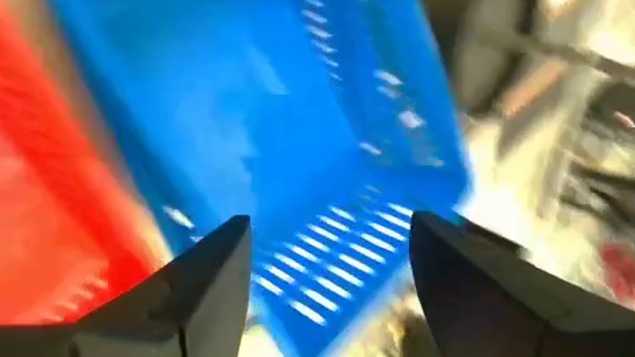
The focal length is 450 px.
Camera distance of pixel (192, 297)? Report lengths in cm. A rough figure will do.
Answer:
6 centimetres
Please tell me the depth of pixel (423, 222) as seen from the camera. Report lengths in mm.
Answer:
101 millimetres
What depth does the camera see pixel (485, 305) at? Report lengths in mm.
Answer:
74 millimetres
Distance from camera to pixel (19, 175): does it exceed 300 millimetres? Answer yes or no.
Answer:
no
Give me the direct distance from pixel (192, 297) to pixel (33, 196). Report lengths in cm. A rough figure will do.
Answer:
16 centimetres
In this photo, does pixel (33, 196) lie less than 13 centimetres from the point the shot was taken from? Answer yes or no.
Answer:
no
